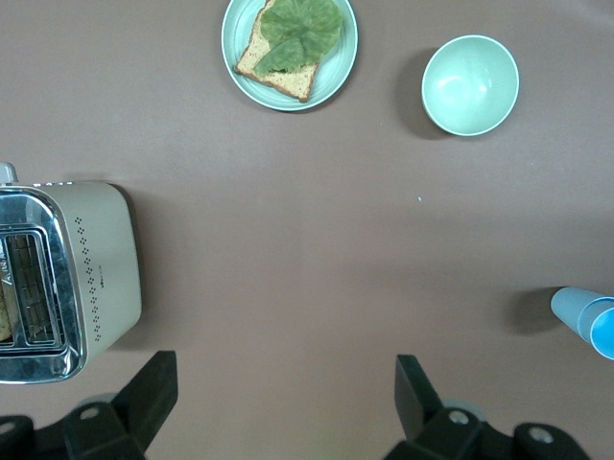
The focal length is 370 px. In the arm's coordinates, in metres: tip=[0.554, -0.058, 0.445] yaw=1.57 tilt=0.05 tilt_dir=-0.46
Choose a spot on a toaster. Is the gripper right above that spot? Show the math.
Toaster: pixel (69, 263)
Where the gripper would land: (309, 236)
Error right in the picture ≈ -0.288 m
Error up in the picture ≈ -0.003 m
Picture right, in the arm's axes = (cos(yaw), sin(yaw)) = (cos(1.57), sin(1.57)) = (0.001, 1.000)
Picture up, in the arm's axes = (-sin(yaw), cos(yaw)) = (-1.000, 0.001)
Move = error right * picture right + error up * picture up = -0.288 * (0.001, 1.000) + (-0.003) * (-1.000, 0.001) = (0.003, -0.288) m
Target = tip + move = (0.554, -0.058) + (0.003, -0.288) = (0.557, -0.346) m
Distance to move = sqrt(0.003^2 + (-0.288)^2) = 0.288 m
Lined up (within 0.02 m)? 0.288 >= 0.02, so no
